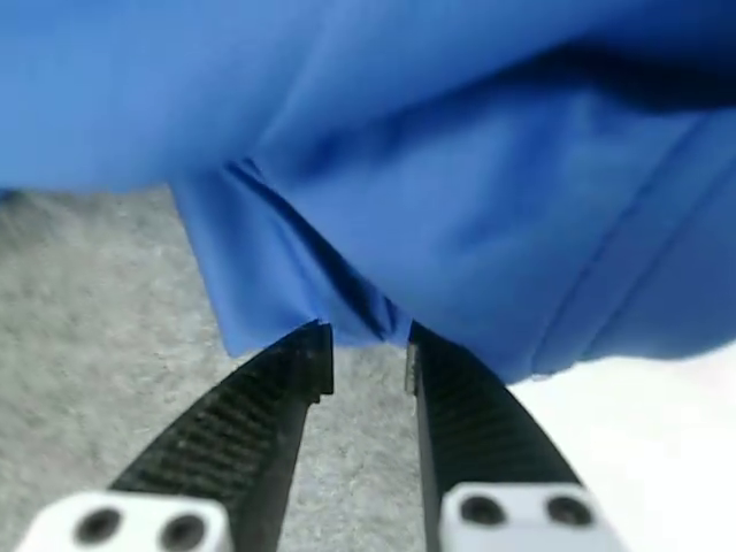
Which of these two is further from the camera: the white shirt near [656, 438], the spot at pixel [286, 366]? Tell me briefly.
The white shirt near [656, 438] is deeper.
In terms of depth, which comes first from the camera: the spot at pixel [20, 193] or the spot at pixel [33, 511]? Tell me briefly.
Pretty sure it's the spot at pixel [20, 193].
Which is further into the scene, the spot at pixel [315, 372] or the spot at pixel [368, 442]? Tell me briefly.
The spot at pixel [368, 442], I'd say.
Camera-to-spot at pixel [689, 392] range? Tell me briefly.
The depth is 15.1 cm.
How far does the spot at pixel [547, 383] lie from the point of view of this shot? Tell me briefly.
15.1 cm, roughly.
